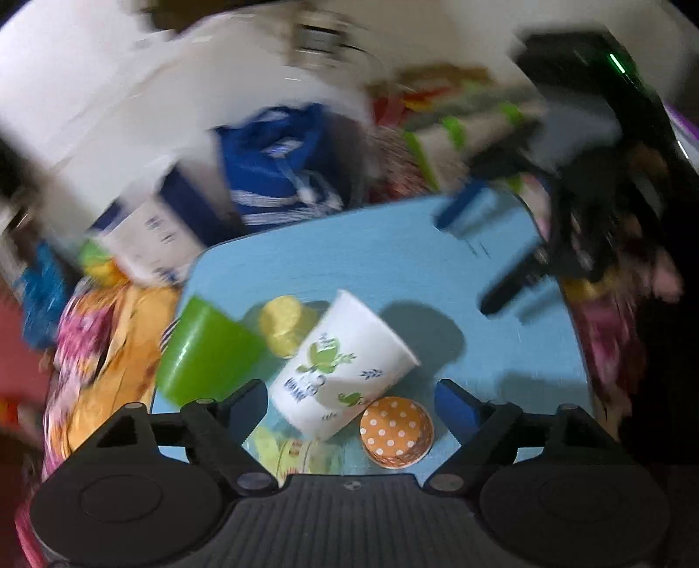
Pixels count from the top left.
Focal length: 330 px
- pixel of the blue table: x=393, y=245
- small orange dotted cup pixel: x=396, y=431
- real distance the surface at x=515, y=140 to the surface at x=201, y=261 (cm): 36.1
